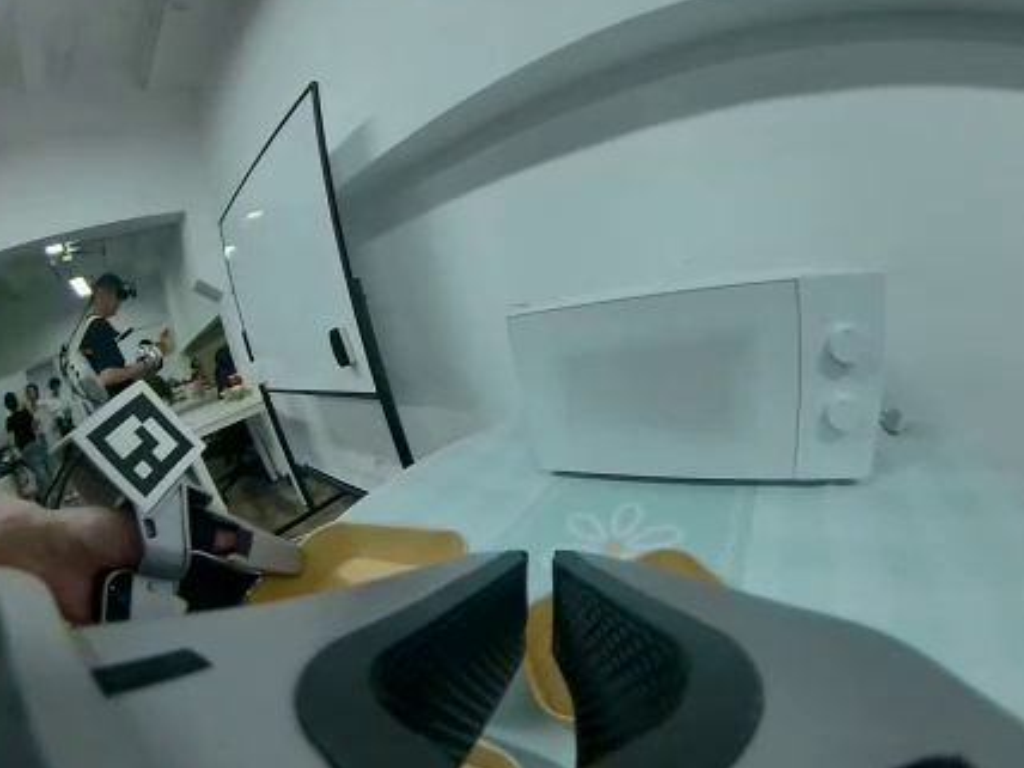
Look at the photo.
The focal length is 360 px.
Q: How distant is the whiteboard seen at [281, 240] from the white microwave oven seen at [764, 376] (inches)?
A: 54.4 inches.
